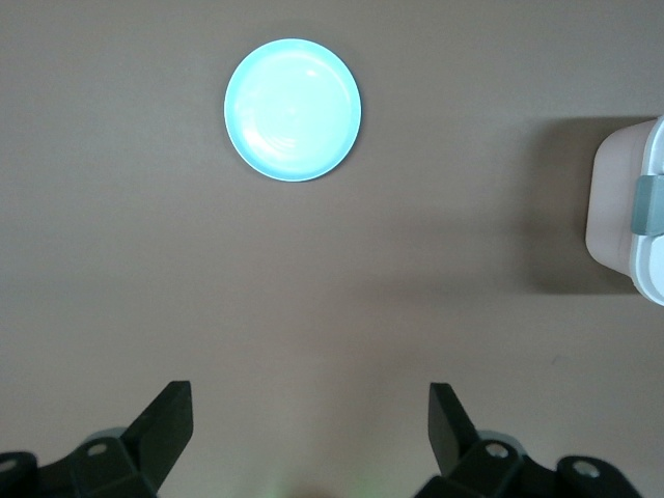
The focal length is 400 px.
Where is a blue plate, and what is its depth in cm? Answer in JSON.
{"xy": [292, 106], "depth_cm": 55.7}
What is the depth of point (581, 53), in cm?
54.6
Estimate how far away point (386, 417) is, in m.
0.652
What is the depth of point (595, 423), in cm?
65.4
